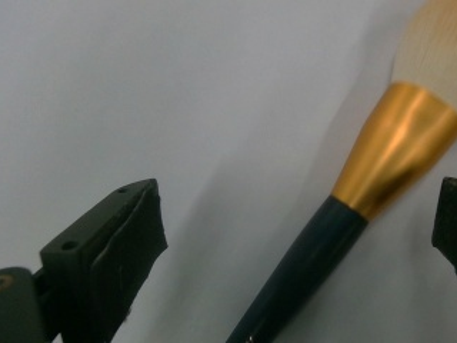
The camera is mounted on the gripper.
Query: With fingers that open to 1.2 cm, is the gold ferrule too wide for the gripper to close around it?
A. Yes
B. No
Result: A
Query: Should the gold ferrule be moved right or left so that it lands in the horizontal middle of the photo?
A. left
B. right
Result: A
